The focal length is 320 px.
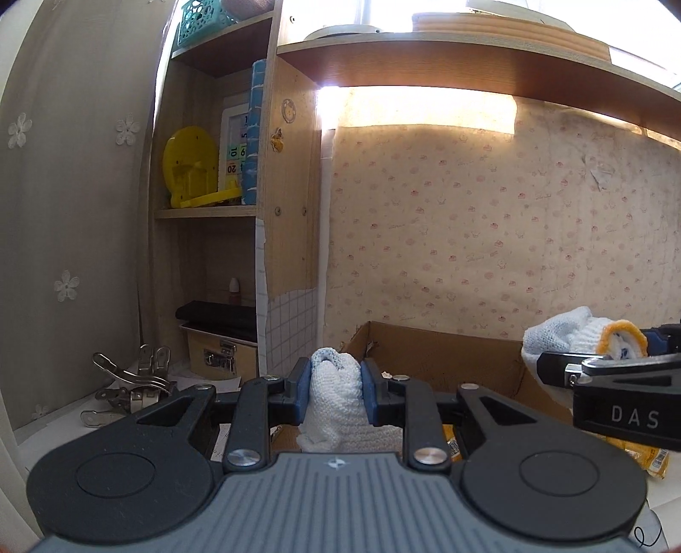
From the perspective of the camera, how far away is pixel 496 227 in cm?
35.4

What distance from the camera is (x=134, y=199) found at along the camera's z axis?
0.33 meters

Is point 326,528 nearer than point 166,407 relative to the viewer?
Yes

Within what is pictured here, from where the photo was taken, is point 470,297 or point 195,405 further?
point 470,297

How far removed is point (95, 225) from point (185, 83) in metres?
0.28

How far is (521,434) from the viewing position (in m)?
0.06

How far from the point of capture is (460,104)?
0.33 meters

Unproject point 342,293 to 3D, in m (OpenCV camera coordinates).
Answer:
(0.009, 0.008, 0.451)

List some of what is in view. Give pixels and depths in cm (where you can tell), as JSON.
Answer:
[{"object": "yellow packet", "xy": [642, 455]}, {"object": "open cardboard box", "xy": [438, 362], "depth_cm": 39.3}, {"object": "white knitted glove", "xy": [336, 401], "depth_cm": 11.9}, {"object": "black case", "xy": [217, 314], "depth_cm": 42.4}]

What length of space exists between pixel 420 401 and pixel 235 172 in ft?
1.50

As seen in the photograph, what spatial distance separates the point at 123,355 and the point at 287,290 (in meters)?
0.27

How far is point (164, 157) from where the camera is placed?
1.163 feet

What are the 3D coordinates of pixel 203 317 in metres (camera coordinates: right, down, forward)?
(-0.191, 0.043, 0.425)

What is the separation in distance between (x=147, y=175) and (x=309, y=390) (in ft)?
1.37

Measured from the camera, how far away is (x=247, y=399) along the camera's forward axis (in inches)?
3.42

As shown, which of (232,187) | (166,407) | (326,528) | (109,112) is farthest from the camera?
(232,187)

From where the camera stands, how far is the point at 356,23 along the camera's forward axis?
0.27 metres

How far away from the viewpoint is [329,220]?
436mm
